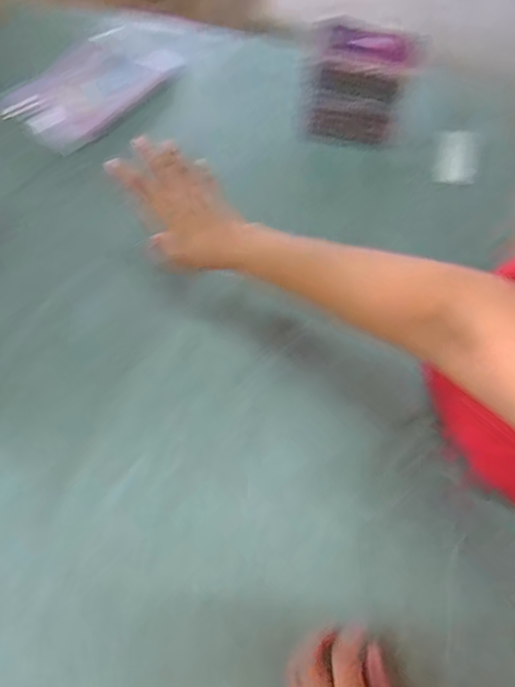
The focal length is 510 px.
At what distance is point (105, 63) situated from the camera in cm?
79.7

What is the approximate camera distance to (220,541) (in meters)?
0.46

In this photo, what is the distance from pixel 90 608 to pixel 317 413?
260mm

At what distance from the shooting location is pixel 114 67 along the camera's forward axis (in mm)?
788

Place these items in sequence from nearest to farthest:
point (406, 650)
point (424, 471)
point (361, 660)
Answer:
point (361, 660), point (406, 650), point (424, 471)

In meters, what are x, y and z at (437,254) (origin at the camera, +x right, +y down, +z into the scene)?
(0.268, -0.133, 0.753)

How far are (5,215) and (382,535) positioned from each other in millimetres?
552

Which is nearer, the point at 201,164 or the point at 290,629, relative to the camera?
the point at 290,629

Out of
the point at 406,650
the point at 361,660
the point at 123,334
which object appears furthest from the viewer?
the point at 123,334

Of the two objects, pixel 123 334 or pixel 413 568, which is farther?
pixel 123 334

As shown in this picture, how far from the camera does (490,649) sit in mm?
424

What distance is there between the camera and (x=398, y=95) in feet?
2.09

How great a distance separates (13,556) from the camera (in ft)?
1.47

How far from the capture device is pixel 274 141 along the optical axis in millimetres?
776

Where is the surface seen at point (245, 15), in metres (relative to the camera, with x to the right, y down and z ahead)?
(-0.041, -1.151, 1.772)

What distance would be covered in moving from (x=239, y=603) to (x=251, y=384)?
0.641 ft

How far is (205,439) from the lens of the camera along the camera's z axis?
0.49 metres

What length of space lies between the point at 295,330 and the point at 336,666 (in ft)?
0.94

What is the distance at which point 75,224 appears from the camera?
0.61m

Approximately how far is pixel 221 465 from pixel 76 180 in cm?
39.8

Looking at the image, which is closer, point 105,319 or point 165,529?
point 165,529

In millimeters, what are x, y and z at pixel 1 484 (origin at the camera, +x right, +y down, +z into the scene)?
(-247, 136, 488)

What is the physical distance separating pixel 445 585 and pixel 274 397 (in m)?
0.23
